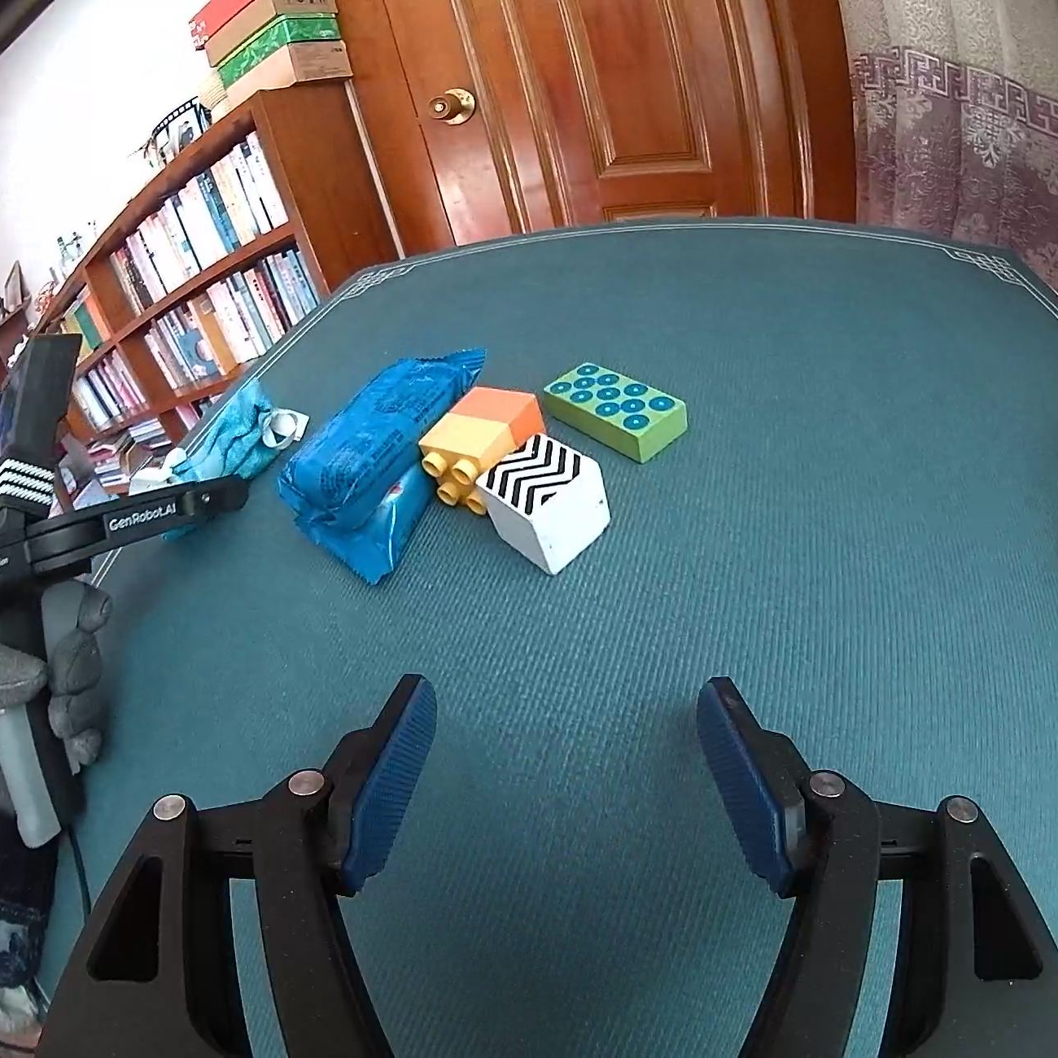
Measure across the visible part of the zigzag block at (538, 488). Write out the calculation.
Real span ≈ 4.1 cm
Opposite edges: (508, 454), (589, 545)
Span in the image = √((589 - 508)² + (545 - 454)²) = 122 px
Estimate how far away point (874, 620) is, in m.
0.131
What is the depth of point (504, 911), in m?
0.103
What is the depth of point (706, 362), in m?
0.233
